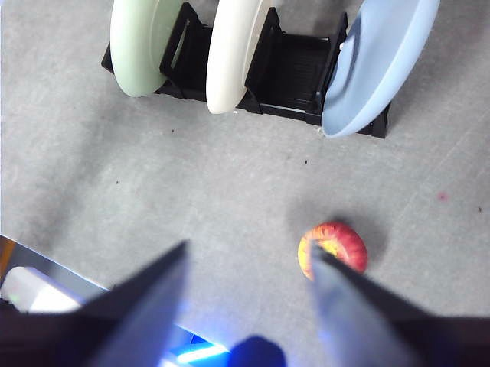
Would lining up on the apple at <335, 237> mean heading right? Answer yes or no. Yes
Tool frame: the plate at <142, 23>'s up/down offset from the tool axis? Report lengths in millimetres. 99mm up
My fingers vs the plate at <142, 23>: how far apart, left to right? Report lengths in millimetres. 125mm to the left
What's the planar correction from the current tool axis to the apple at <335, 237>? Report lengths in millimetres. 87mm to the right and 108mm down
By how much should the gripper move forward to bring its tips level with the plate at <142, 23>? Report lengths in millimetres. 325mm
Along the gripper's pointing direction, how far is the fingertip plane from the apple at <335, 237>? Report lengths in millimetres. 194mm
